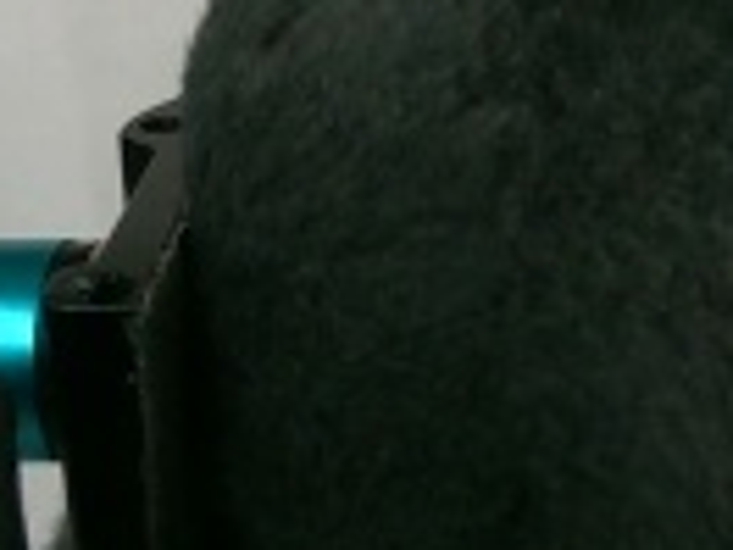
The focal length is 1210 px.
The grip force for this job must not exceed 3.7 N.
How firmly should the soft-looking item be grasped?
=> Gently, without excessive squeezing.
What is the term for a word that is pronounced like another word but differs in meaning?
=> A homophone.
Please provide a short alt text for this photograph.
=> A dark, fuzzy surface fills most of a close-up view, with black and teal parts at the left.
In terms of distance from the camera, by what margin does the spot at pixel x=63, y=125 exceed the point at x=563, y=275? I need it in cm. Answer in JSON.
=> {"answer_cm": 21.1}
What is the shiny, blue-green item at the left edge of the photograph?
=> It appears to be a smooth, rounded part with a metallic sheen, although its exact function is unclear.
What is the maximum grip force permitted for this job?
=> The maximum permitted grip force is 3.7 N.
